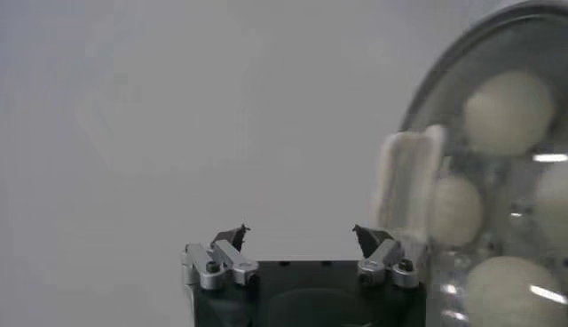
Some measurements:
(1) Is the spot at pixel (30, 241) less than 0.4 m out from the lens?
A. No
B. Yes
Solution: A
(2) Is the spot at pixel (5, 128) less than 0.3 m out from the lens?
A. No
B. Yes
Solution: A
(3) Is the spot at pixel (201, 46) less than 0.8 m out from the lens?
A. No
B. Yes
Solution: B
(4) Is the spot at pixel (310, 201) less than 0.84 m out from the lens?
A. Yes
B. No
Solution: A
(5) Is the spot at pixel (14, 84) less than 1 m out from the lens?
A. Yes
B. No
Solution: A
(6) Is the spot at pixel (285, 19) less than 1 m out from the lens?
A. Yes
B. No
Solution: A
